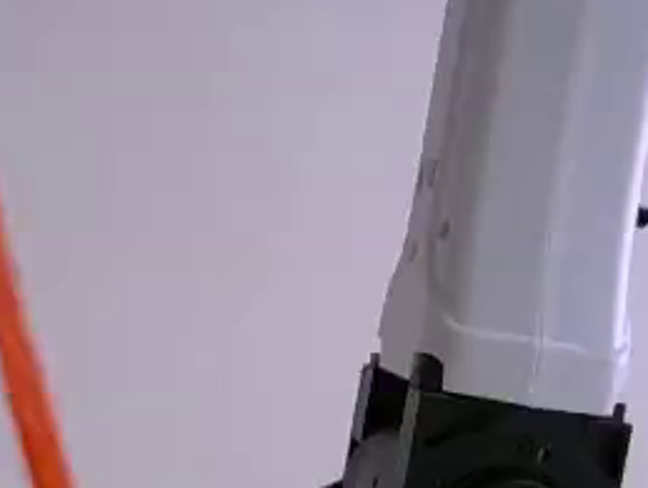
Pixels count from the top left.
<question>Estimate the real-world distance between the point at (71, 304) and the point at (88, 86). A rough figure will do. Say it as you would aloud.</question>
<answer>one hundred eighty-three millimetres</answer>
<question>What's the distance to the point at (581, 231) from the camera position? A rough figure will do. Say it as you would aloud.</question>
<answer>two hundred seventy-three millimetres</answer>
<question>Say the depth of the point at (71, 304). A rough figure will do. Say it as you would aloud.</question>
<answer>eight hundred fourteen millimetres</answer>
